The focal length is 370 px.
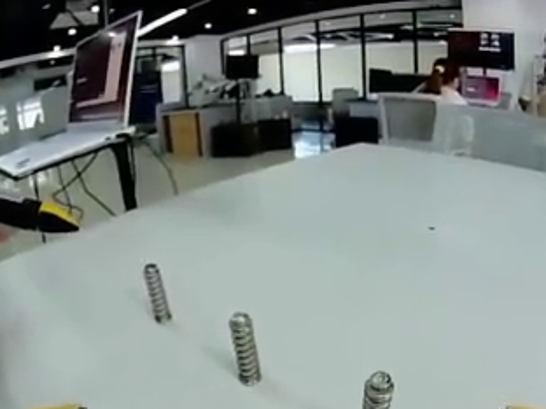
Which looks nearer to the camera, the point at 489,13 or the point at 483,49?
the point at 483,49

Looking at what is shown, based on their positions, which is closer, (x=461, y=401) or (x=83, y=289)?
(x=461, y=401)

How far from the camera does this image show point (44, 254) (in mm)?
528

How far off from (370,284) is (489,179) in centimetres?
59.2

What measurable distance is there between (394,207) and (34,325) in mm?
561

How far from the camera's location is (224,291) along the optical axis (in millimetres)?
383

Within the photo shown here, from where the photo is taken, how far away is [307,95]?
5.81m

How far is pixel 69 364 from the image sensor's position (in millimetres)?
272

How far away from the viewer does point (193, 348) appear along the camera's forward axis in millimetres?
292

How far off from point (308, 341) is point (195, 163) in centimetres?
484.3

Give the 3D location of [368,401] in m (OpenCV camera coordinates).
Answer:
(0.052, 0.105, 0.175)

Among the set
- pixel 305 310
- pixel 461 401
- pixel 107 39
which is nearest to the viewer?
pixel 461 401

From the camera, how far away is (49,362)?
27.3 centimetres

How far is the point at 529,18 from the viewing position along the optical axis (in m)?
3.71

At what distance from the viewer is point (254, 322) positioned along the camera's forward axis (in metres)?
0.33

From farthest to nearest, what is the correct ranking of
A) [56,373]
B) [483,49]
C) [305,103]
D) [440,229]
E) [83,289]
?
[305,103], [483,49], [440,229], [83,289], [56,373]

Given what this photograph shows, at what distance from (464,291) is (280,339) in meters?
0.20

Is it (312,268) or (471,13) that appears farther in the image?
(471,13)

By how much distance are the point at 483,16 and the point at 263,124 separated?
3.63m

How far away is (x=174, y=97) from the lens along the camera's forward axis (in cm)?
580.1

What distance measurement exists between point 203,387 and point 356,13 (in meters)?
6.17

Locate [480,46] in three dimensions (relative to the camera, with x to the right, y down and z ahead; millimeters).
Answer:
(1928, -1574, 2909)

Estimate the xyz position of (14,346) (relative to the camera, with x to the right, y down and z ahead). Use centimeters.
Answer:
(-26.9, 13.6, 29.4)
